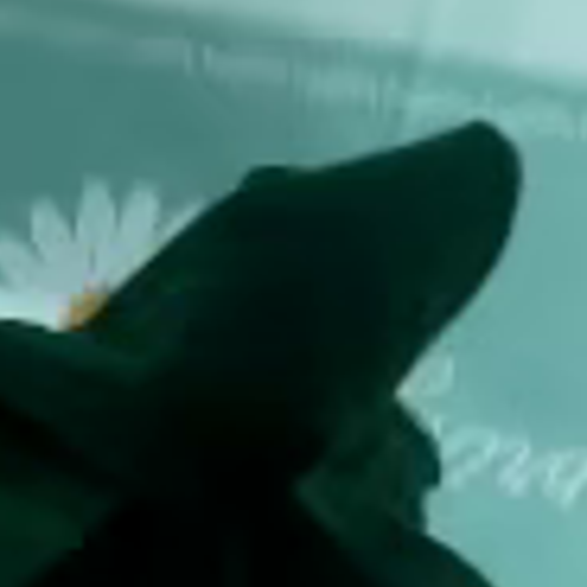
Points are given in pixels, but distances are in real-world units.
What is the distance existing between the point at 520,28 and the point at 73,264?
185 mm

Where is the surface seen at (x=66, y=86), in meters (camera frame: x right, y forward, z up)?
(-0.087, 0.554, 0.080)

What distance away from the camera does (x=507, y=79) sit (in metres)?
0.531

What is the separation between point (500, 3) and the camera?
0.538 meters

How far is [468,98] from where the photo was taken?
0.532m

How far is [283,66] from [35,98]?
0.097 metres

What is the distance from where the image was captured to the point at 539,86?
0.529 m

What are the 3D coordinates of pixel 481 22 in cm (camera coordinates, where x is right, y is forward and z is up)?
(6.9, 53.8, 10.0)

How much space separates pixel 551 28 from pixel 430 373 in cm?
13.3

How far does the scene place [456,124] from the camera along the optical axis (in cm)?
53.0

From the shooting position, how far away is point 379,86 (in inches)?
21.15

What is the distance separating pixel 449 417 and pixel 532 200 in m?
0.082

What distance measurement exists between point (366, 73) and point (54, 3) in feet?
0.414

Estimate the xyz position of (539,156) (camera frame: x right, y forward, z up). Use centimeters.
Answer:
(8.7, 52.3, 4.9)

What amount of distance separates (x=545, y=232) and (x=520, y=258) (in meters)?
0.013

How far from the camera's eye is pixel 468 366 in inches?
20.11

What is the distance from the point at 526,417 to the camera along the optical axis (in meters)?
0.504

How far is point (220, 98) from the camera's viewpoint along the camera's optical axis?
1.787 feet
